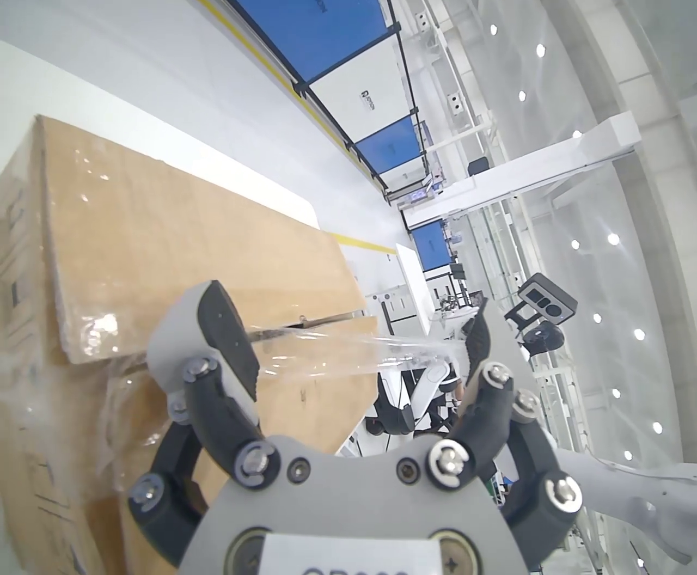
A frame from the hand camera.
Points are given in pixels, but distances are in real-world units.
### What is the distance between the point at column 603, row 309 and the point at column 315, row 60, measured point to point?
7.09 m

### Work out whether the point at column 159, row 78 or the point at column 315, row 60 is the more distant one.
the point at column 315, row 60

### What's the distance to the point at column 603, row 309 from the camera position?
5.42 m

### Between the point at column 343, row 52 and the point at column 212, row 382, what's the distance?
3.17 m

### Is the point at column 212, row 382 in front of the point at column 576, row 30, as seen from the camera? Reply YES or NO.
YES

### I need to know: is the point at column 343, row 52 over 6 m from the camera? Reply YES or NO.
NO

